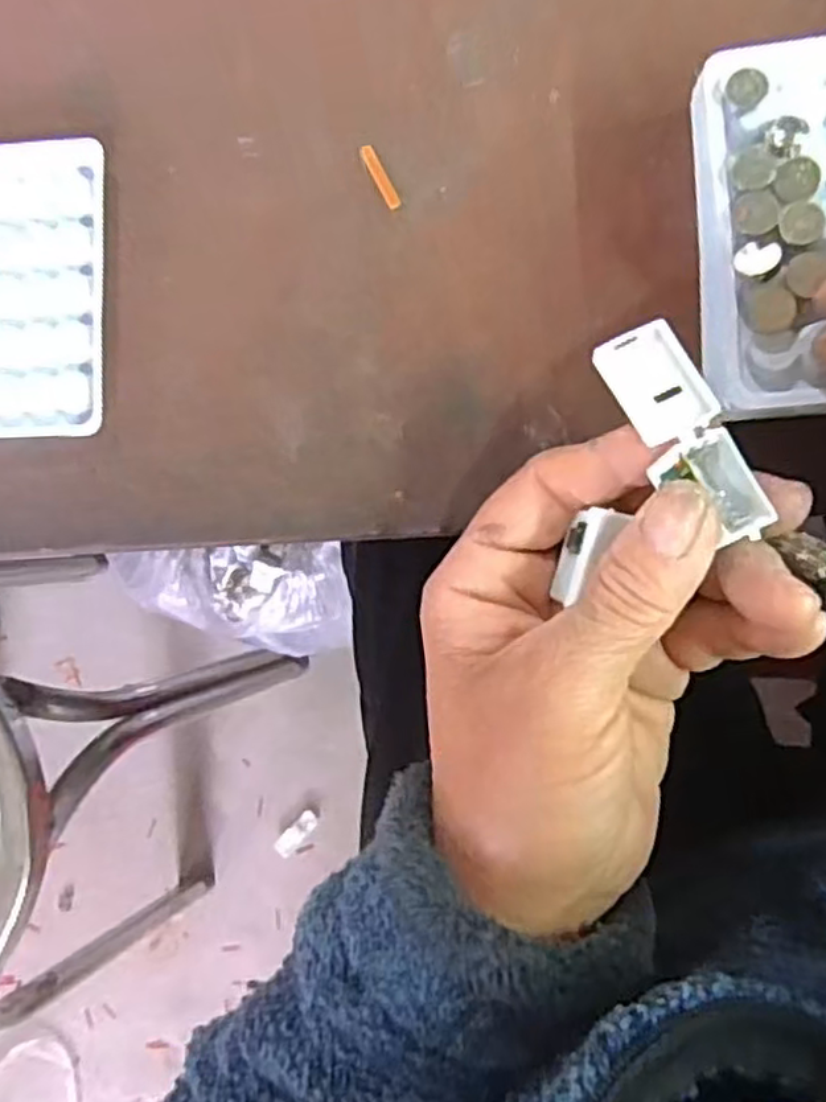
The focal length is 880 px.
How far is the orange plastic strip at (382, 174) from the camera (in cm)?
27.1
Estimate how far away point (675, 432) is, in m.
0.203
